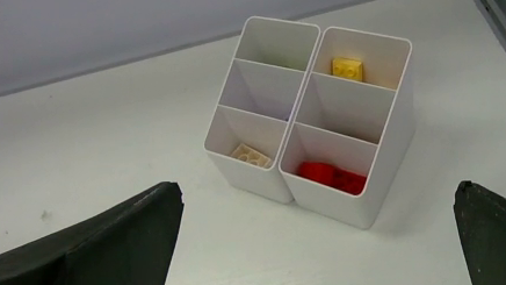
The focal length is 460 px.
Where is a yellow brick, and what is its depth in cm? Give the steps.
Location: (348, 69)
Opposite edges: (332, 66), (362, 71)
Span in pixels = sqrt((362 - 332)**2 + (71 - 66)**2) = 30 px
Actual span ~ 3.3 cm
Distance from the camera = focal length * actual span / span in pixels = 460 * 3.3 / 30 = 50.6 cm
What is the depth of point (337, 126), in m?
0.52
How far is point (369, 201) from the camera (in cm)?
44.0
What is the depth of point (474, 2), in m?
0.65
